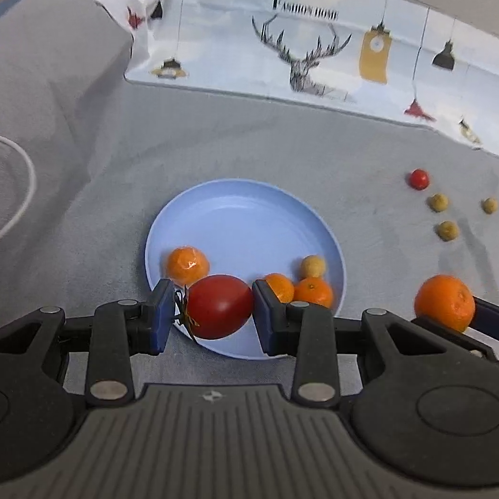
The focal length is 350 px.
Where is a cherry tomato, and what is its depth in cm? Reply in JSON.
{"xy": [419, 179], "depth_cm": 45.7}
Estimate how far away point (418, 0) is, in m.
0.520
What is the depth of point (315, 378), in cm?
6.4
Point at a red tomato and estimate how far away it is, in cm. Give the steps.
Position in the image: (221, 301)
Opposite edges: (219, 274), (219, 338)
Span in pixels = 338 - 274 = 64 px
True span ≈ 2.6 cm
Distance from the camera = focal length · true span / span in pixels = 350 · 2.6 / 64 = 14.2 cm
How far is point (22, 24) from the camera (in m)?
0.300
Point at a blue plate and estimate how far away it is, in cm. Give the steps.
Position in the image: (253, 230)
Opposite edges: (151, 227), (341, 252)
Span in pixels = √((341 - 151)² + (252 - 227)²) = 192 px
True span ≈ 19.5 cm
Distance from the camera = focal length · true span / span in pixels = 350 · 19.5 / 192 = 35.5 cm
